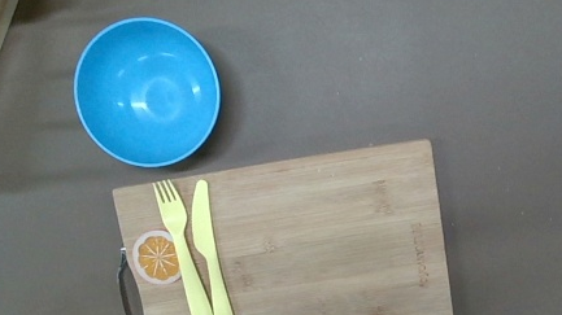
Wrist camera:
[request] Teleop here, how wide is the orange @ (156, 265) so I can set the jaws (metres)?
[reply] Approximately 0.044 m.
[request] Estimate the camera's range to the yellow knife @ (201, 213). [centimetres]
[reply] Approximately 51.3 cm.
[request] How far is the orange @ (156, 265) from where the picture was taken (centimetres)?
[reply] Approximately 51.9 cm.
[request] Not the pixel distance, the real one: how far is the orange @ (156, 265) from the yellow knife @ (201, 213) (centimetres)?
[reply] Approximately 7.3 cm.
